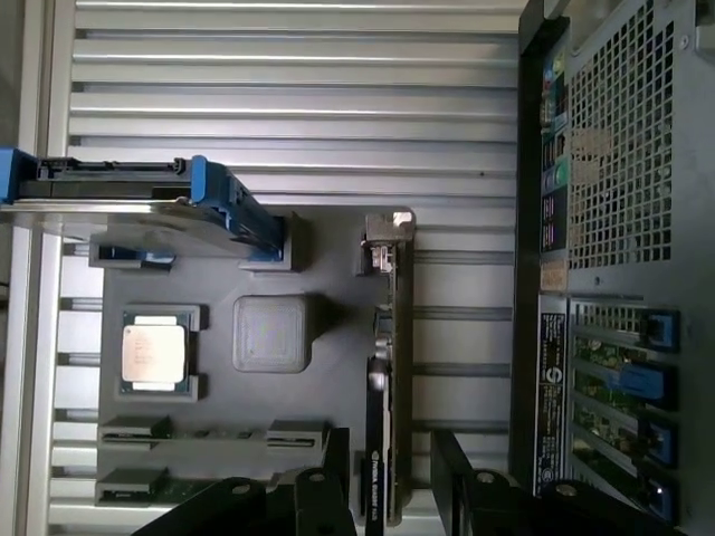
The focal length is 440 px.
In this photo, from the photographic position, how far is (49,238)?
32.0 centimetres

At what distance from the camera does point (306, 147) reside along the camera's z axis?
0.319 m

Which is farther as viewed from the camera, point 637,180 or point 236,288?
point 236,288

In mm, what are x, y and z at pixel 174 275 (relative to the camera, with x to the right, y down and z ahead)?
(-128, 1, 309)

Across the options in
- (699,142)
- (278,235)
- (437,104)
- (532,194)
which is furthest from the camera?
(437,104)

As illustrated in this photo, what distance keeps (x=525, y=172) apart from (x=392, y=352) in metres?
0.159

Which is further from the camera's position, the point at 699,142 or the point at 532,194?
the point at 532,194

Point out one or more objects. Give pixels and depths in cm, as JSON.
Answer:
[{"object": "thin green circuit-board gpu", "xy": [396, 336], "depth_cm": 22.9}]

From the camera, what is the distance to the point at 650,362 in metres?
0.172

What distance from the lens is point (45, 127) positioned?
32.9cm

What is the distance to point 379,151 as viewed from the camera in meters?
0.318

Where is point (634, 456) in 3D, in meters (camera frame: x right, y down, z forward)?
(0.114, 0.075, 0.178)

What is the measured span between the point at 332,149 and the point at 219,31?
0.405 feet

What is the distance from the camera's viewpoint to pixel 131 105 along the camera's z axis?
324 mm

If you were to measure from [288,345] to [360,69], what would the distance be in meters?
0.237

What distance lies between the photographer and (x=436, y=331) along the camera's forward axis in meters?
0.311

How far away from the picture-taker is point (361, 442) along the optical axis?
0.989 ft

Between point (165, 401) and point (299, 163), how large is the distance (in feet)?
0.619
